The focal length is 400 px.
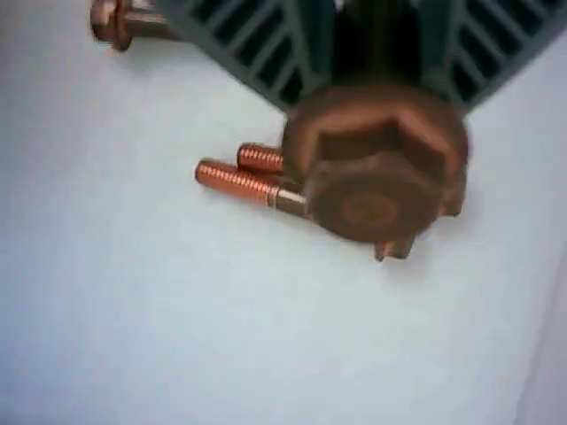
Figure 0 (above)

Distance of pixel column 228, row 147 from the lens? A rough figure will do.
27 centimeters

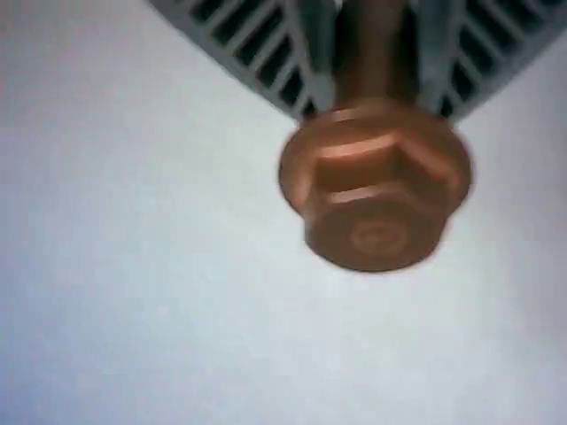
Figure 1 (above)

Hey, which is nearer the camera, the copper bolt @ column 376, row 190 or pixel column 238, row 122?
The copper bolt @ column 376, row 190

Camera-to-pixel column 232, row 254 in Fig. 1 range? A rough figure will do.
19 centimeters

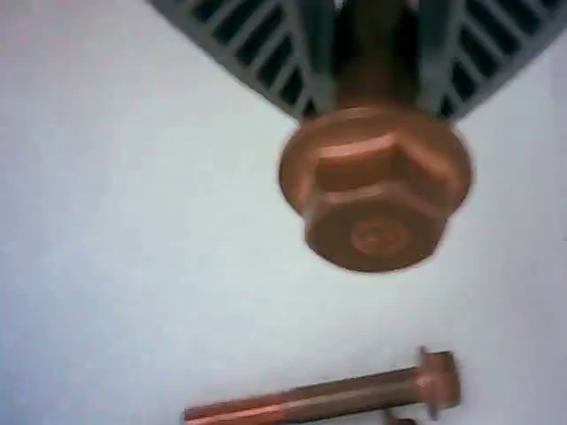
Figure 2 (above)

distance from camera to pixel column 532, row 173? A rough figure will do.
23 centimeters

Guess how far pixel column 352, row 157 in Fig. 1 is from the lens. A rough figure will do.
6 centimeters

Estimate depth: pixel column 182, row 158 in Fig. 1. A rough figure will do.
17 centimeters

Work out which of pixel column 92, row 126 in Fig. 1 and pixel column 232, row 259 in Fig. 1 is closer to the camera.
Pixel column 92, row 126 in Fig. 1

